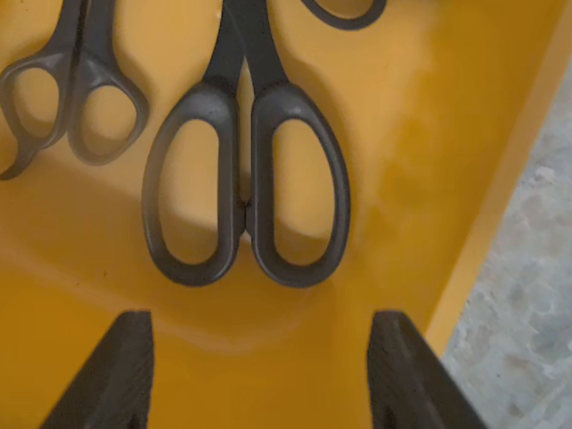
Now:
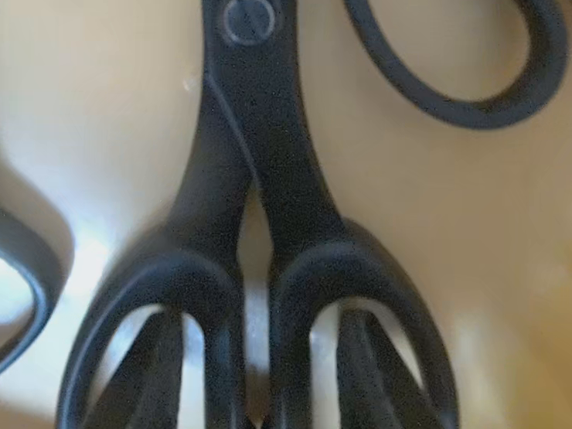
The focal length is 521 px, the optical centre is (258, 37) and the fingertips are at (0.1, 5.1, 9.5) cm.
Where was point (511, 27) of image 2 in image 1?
out of view
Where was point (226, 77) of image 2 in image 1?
[233, 6]
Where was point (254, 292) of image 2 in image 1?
[243, 116]
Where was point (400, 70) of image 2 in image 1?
[313, 3]
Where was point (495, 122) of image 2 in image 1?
[357, 27]
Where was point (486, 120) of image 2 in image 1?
[353, 26]
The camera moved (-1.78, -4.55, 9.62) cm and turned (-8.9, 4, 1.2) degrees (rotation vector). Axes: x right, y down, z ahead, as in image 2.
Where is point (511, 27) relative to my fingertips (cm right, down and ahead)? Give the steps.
Same point in image 1: out of view, so can't triangulate
Depth ≈ 8.9 cm
Right of the camera = (x − centre x) × depth / focal length = (511 − 258) × 8.9 / 521 = 4.3 cm
Down from the camera = (y − centre y) × depth / focal length = (27 − 37) × 8.9 / 521 = -0.2 cm
Offset = (right, down, depth) − fingertips = (4.3, -0.2, 8.9) − (0.1, 5.1, 9.5) = (4.2, -5.3, -0.6) cm
Between the fingers? no
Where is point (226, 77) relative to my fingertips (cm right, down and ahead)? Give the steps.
Same point in image 1: (233, 6)
Lens distortion: small
With the camera's turn undone = (233, 6) rotated by (8.9, -4, -1.2) degrees = (194, -76)
Shift in y = -76 − 77 = -153 px
Pixels from centre = -76 − 37 = -113 px
Depth = (focal length × move down − pixels from centre × move ahead) / shift = (521 × (-4.55) − (-113) × 9.62) / (-153) = (-2370.55 − (-1087.06)) / (-153) = -1283.49 / (-153) = 8.4 cm
Right of the camera = (x − centre x) × depth / focal length = (226 − 258) × 8.4 / 521 = -0.5 cm
Down from the camera = (y − centre y) × depth / focal length = (77 − 37) × 8.4 / 521 = 0.6 cm
Offset = (right, down, depth) − fingertips = (-0.5, 0.6, 8.4) − (0.1, 5.1, 9.5) = (-0.6, -4.5, -1.1) cm
Between the fingers? no
